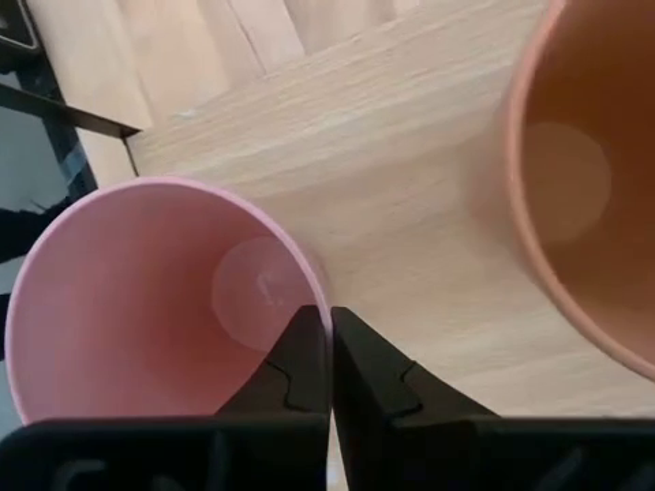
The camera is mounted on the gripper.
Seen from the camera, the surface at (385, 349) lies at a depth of 82 mm.
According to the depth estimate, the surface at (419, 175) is 199 mm from the camera.
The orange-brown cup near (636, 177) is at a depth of 169 mm.
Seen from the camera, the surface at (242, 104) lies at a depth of 207 mm.
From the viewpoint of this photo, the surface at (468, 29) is 191 mm away.
